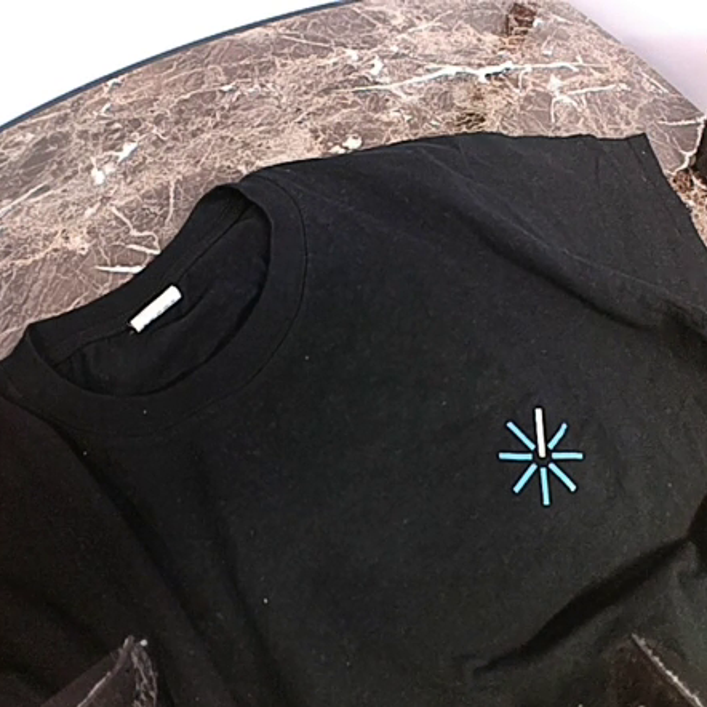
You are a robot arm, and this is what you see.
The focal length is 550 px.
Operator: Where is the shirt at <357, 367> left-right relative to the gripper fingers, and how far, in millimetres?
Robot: Left: 12 mm
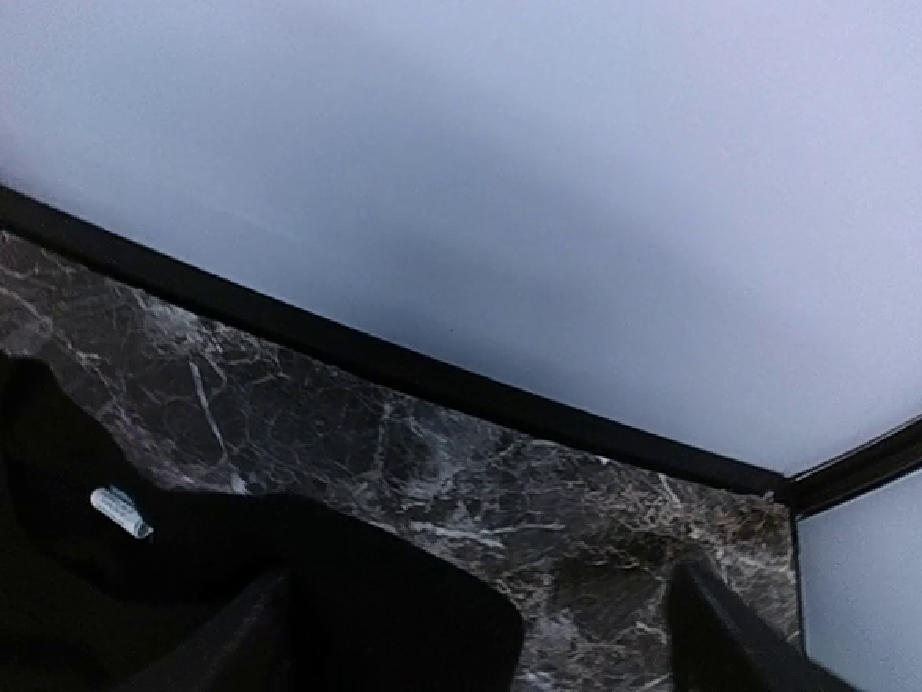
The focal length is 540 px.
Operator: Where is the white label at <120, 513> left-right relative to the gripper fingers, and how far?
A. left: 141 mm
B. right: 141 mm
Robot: A
